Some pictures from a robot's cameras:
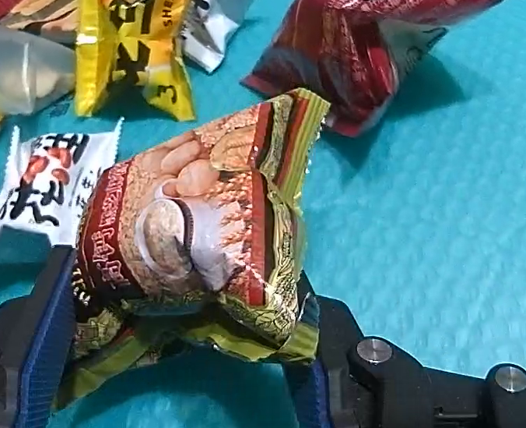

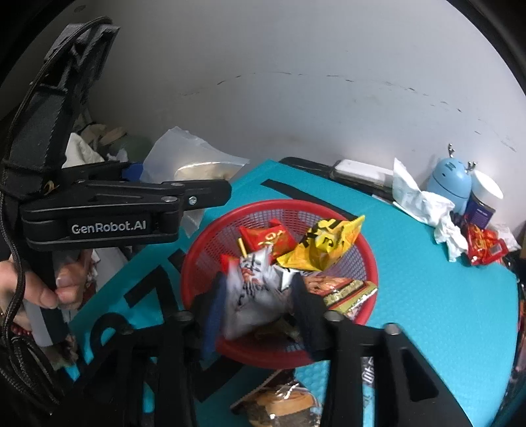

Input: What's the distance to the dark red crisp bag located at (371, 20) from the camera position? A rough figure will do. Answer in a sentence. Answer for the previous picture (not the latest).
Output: It's 15 centimetres away.
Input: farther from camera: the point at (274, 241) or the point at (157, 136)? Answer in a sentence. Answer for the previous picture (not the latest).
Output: My answer is the point at (157, 136).
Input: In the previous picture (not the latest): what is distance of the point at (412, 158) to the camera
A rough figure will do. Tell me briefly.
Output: Somewhere near 18 centimetres.
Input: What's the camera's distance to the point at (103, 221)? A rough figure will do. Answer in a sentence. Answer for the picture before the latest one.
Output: The depth is 11 centimetres.
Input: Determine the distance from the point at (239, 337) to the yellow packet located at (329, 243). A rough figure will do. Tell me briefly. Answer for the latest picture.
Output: Approximately 10 centimetres.
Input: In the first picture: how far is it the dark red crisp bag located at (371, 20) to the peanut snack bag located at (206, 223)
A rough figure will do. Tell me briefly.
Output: approx 10 centimetres
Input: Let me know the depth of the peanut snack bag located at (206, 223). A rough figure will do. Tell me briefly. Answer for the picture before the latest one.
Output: Estimated at 10 centimetres.
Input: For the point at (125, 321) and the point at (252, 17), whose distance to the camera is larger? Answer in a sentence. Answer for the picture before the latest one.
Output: The point at (252, 17) is the more distant one.
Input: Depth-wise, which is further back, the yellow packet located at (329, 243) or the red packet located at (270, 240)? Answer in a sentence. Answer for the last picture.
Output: I think the red packet.
